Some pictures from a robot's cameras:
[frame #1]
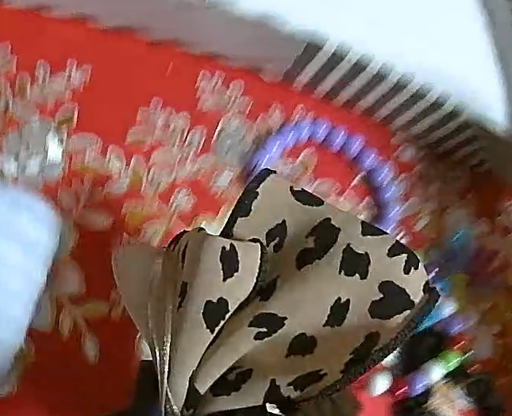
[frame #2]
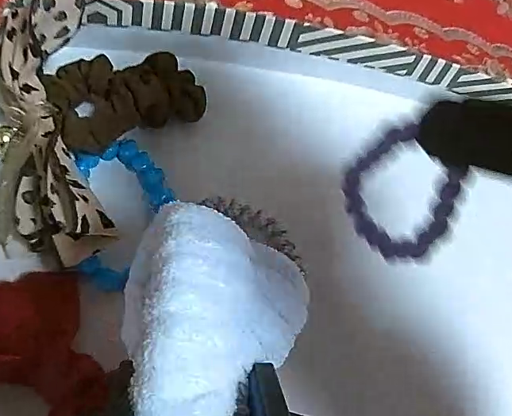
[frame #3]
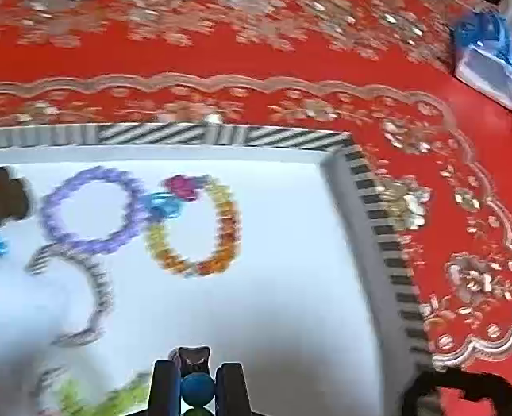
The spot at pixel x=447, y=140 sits 46 centimeters from the camera.
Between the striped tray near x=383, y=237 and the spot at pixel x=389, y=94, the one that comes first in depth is the striped tray near x=383, y=237.
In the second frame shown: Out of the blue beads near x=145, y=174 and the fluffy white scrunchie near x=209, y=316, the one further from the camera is the blue beads.
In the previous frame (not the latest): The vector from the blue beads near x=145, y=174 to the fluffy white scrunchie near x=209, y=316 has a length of 12 centimeters.
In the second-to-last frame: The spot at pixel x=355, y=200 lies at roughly 24 centimeters from the camera.
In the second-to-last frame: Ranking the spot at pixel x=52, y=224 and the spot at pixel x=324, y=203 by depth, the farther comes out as the spot at pixel x=324, y=203.
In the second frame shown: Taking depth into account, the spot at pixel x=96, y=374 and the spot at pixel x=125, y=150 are 10 centimeters apart.
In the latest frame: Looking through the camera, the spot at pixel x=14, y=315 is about 21 centimeters away.
